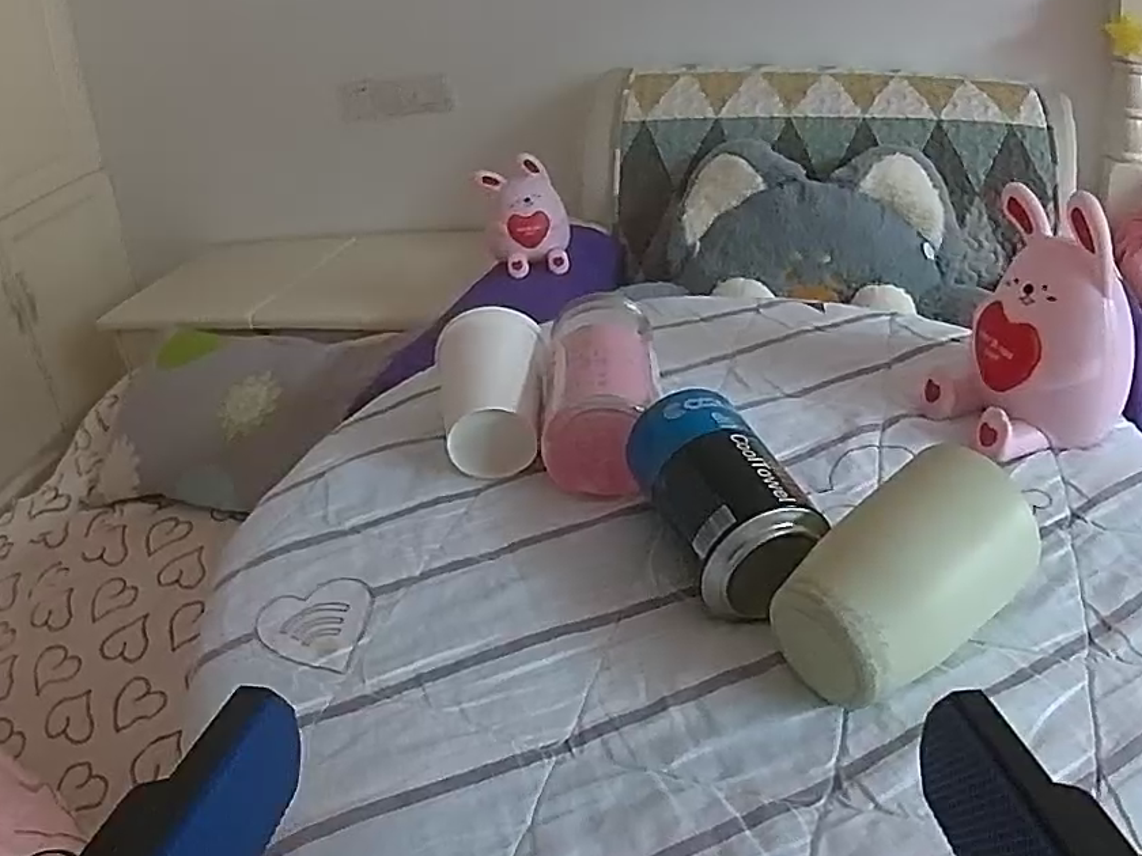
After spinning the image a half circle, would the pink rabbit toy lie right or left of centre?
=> left
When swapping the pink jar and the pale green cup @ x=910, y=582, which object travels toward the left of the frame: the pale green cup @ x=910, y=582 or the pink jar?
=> the pale green cup
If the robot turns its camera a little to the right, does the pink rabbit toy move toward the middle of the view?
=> yes
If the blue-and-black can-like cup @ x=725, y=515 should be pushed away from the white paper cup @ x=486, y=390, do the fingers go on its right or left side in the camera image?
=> left
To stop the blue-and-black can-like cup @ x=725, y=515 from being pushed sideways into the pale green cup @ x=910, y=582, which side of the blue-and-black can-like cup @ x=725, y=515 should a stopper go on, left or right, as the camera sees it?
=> right
